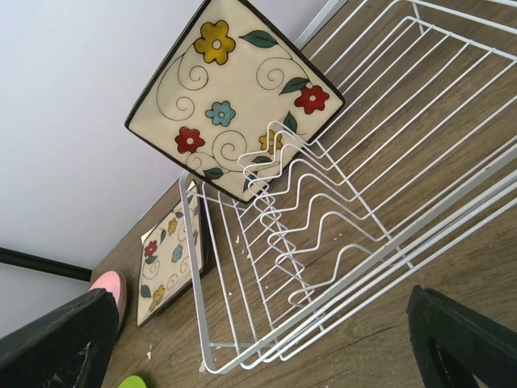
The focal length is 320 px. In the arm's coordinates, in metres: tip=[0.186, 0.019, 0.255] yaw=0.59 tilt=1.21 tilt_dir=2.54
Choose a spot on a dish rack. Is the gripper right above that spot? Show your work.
Dish rack: pixel (405, 177)
Where the gripper would land: (485, 374)
Error right in the picture ~ -0.008 m
Error up in the picture ~ 0.189 m
Picture right, in the arm's axes = (cos(yaw), sin(yaw)) = (cos(0.59), sin(0.59)) = (0.831, 0.556)
Picture up, in the arm's axes = (-sin(yaw), cos(yaw)) = (-0.556, 0.831)
Move = error right * picture right + error up * picture up = -0.008 * (0.831, 0.556) + 0.189 * (-0.556, 0.831) = (-0.112, 0.153) m
Goal = tip + move = (0.186, 0.019) + (-0.112, 0.153) = (0.074, 0.172) m
Length of the move = sqrt((-0.112)**2 + 0.153**2) = 0.190 m
Lined up (within 0.02 m)? 0.190 >= 0.02, so no
